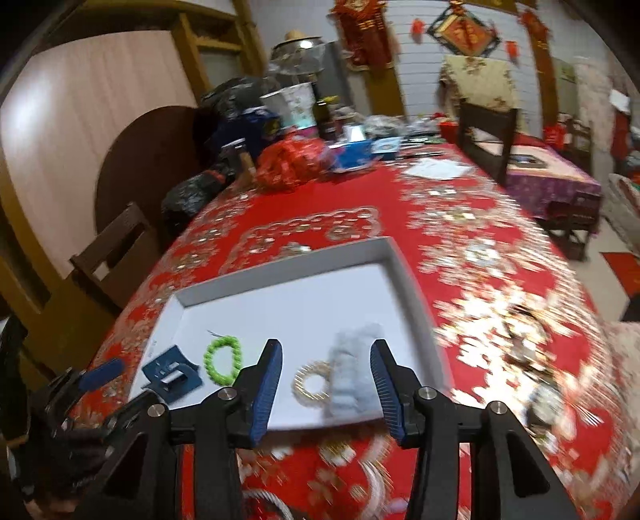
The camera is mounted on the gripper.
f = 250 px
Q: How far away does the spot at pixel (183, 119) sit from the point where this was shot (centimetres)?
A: Approximately 106.3 centimetres.
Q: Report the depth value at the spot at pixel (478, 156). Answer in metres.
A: Somewhere near 0.573 metres.
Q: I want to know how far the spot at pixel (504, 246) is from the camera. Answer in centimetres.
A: Looks like 27.5 centimetres.
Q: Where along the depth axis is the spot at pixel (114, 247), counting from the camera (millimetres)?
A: The depth is 690 millimetres.
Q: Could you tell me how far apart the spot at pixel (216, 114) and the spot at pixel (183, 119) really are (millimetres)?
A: About 310 millimetres, straight-line.
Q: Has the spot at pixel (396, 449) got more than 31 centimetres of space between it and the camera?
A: no
